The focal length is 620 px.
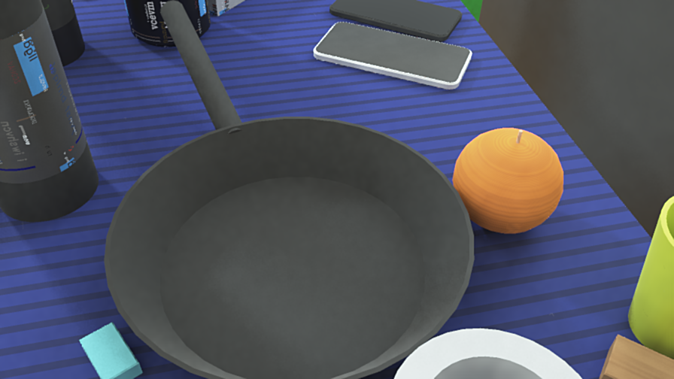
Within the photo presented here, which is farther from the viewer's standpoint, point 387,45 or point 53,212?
point 387,45

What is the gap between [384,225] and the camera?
0.471 metres

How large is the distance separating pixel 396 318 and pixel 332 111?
0.780ft

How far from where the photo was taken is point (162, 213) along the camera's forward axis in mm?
453

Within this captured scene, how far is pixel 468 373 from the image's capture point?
351mm

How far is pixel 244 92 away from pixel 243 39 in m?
0.100

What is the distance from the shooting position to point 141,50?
2.145 feet

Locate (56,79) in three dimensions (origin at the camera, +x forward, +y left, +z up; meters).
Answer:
(0.423, 0.191, 0.075)

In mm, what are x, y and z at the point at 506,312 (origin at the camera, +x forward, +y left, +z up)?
(419, -114, -83)

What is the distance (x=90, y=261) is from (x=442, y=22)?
1.487ft

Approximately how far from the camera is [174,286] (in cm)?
42.5

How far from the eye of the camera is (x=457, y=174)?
17.85 inches

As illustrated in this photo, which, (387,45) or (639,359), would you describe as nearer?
(639,359)

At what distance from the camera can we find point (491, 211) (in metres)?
0.434

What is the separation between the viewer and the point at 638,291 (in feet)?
1.302

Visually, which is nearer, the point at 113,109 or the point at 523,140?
the point at 523,140

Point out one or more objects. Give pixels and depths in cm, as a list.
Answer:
- block (110, 354): 37.6 cm
- phone (402, 16): 70.1 cm
- pan (285, 244): 45.5 cm

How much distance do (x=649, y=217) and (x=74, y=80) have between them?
2.467 feet
